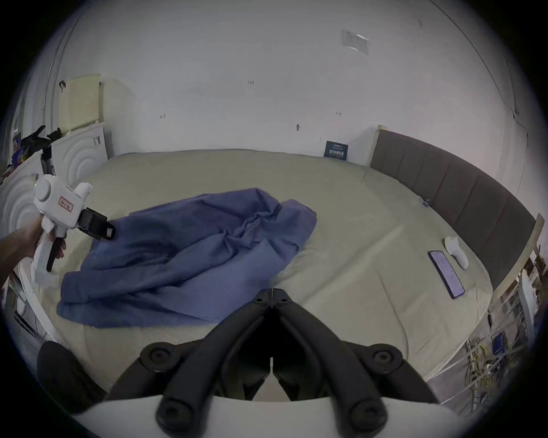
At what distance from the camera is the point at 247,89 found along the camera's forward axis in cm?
80.7

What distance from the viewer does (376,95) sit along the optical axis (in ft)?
2.600

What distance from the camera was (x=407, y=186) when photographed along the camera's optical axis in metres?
0.657

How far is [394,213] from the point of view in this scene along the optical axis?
0.454 meters

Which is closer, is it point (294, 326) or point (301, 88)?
point (294, 326)

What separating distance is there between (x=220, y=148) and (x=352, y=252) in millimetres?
1045

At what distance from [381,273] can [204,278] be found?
312 mm

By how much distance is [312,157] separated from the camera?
38.33 inches

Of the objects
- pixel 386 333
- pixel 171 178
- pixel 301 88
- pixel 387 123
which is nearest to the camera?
pixel 386 333

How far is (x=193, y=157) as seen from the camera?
779mm

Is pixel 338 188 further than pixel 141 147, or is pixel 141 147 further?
pixel 141 147

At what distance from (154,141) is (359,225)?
1.397 m

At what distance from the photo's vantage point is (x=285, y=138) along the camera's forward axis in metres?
1.007

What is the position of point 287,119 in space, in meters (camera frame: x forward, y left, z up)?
(0.936, -0.090, 0.654)

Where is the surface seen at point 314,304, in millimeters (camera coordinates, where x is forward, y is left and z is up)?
(212, -59, -124)

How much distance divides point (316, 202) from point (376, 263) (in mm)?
242

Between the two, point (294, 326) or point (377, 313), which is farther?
point (377, 313)

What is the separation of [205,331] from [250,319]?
0.145 m

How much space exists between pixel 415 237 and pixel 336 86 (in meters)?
1.035

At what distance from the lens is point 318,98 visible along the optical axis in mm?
849

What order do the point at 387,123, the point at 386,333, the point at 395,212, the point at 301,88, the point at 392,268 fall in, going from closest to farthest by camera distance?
the point at 386,333 < the point at 392,268 < the point at 395,212 < the point at 301,88 < the point at 387,123

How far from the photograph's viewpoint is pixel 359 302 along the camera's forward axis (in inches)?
8.46

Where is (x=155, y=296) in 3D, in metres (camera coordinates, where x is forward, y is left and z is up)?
(0.167, 0.163, -0.106)
